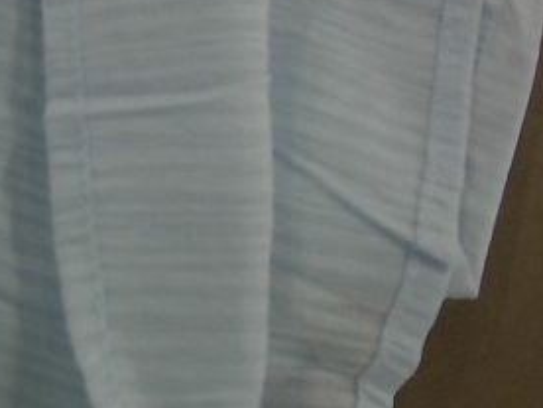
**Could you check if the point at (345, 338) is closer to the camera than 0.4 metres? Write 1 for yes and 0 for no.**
1

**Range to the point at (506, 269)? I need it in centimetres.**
21.4

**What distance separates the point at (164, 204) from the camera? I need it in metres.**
0.182

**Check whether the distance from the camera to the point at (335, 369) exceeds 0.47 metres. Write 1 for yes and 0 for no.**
0

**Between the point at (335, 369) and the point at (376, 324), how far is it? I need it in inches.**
0.5

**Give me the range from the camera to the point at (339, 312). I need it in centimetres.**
19.4

